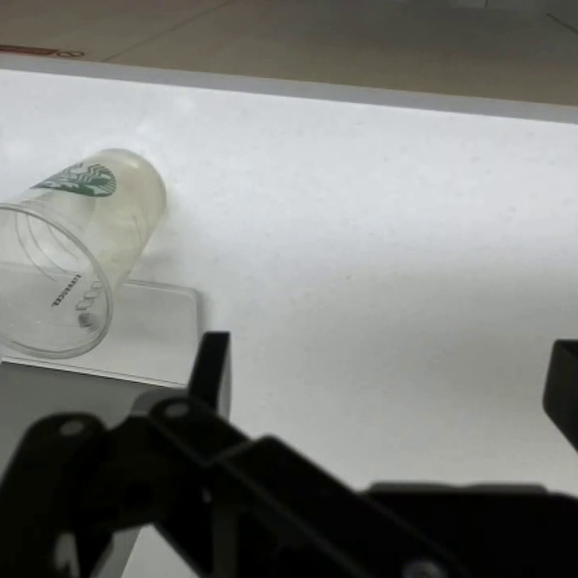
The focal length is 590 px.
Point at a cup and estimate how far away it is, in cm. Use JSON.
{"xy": [44, 287], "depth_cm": 37.9}
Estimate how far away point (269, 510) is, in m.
0.083
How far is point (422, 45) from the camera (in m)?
0.671
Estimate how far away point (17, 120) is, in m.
0.420
